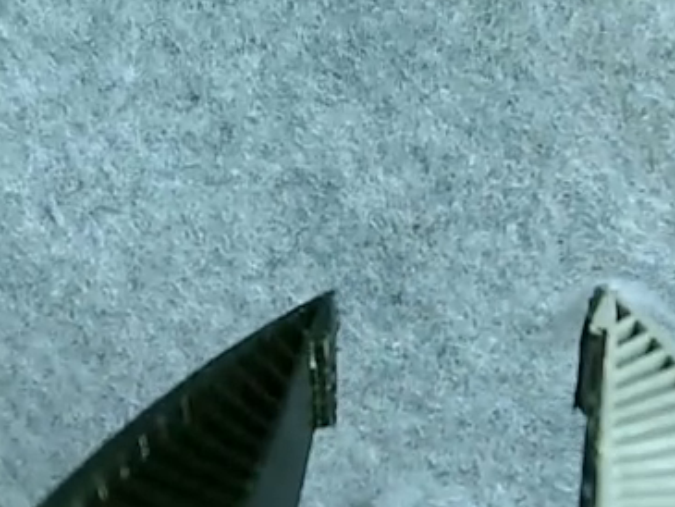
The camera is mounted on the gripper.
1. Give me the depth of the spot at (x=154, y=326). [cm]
19
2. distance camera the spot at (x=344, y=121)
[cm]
17
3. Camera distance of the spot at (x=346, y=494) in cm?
19
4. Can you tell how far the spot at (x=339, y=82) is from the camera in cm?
17
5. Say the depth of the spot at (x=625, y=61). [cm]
16
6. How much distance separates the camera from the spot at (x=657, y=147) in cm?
17
